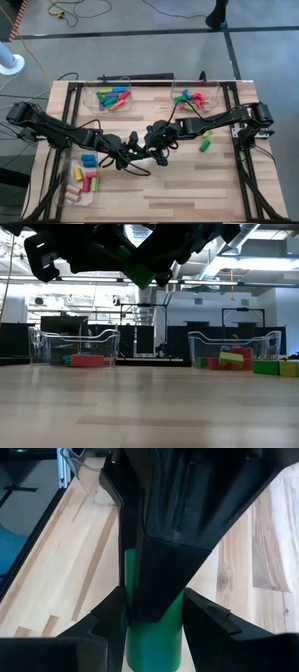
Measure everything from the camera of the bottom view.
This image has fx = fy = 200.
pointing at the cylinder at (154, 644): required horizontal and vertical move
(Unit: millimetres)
2 mm to the left, then 13 mm down.
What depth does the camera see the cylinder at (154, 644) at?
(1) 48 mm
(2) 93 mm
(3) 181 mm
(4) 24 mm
2
